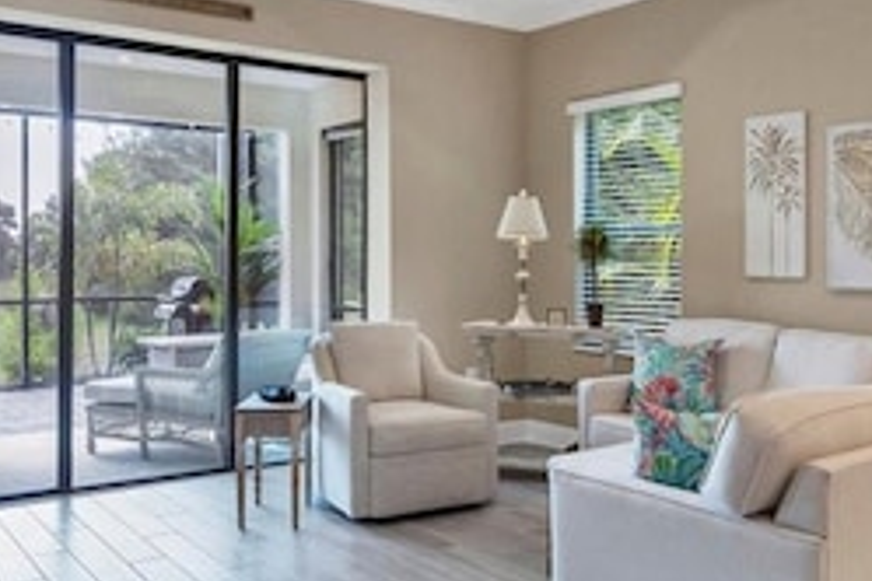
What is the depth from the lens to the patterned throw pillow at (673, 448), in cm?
272.3
